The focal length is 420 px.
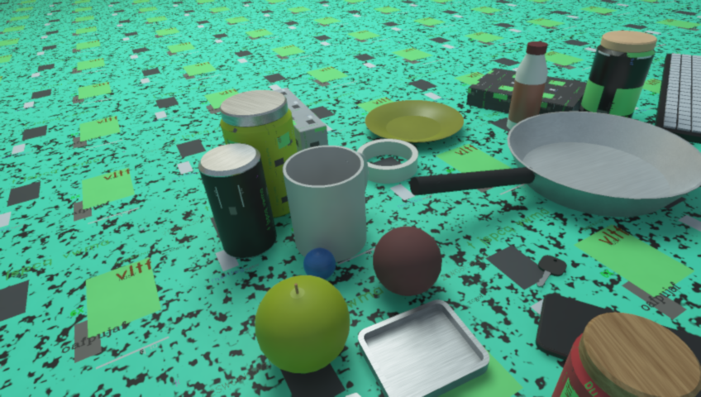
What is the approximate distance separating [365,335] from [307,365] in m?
0.07

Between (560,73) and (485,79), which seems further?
(560,73)

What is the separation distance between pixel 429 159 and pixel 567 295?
11.78 inches

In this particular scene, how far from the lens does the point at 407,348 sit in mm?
379

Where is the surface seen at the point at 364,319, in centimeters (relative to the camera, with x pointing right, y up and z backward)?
(1.3, -12.0, -41.2)

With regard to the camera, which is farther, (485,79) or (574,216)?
(485,79)

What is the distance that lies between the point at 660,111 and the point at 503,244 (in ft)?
1.53

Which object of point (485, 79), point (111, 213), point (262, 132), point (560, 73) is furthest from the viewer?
point (560, 73)

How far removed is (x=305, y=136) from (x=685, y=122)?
2.007 ft

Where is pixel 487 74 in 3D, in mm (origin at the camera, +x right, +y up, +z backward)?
(277, 251, -845)

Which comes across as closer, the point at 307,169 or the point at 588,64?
the point at 307,169

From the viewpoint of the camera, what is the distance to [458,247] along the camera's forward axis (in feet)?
1.60

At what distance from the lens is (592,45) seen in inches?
42.29

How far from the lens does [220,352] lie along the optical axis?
39.0cm

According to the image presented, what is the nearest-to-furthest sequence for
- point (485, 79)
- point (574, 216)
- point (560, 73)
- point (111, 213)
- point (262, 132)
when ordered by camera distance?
point (262, 132)
point (574, 216)
point (111, 213)
point (485, 79)
point (560, 73)

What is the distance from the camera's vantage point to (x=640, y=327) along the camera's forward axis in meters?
0.24

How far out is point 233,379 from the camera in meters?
0.37

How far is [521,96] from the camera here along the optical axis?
680 millimetres

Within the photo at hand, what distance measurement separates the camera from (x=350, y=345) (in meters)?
0.39

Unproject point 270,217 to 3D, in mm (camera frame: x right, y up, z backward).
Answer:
(-93, -23, -488)

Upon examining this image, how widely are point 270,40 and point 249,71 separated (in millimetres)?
292

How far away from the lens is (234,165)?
0.43m

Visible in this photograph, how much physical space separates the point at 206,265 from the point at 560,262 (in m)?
0.40
